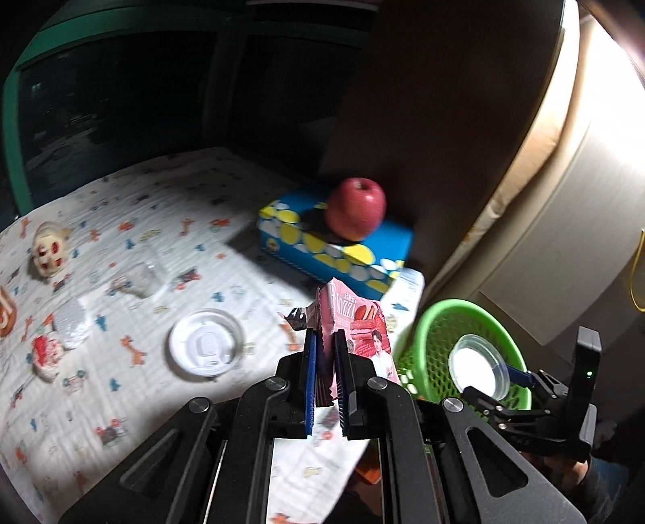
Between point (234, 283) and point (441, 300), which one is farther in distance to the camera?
point (441, 300)

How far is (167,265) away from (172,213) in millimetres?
150

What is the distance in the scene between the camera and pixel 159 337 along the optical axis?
27.0 centimetres

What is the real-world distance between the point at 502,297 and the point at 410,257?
0.423 metres

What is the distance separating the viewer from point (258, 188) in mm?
564

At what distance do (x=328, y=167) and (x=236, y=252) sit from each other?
0.240 metres

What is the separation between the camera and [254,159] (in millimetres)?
677

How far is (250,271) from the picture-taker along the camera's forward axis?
389 millimetres

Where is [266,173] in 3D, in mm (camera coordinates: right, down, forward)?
(-152, -279, 634)

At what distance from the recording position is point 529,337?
0.613 m

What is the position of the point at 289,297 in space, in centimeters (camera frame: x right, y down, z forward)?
(-4.9, 3.5, 37.2)

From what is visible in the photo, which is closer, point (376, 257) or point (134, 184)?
point (376, 257)

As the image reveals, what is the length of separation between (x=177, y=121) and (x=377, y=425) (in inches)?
31.77

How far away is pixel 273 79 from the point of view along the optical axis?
51.6 cm

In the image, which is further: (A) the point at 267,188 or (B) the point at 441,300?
(B) the point at 441,300

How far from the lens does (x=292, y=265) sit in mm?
411

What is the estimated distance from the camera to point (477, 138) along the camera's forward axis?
29.2 cm

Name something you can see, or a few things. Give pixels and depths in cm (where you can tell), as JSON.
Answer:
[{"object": "pink snack wrapper", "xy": [359, 323], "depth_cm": 14.8}, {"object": "blue tissue box", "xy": [315, 249], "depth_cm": 35.5}, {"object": "apple", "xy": [355, 209], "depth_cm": 31.2}, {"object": "white cup lid", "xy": [207, 349], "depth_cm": 27.8}, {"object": "small toy", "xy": [48, 249]}, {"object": "clear cup", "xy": [143, 277]}]
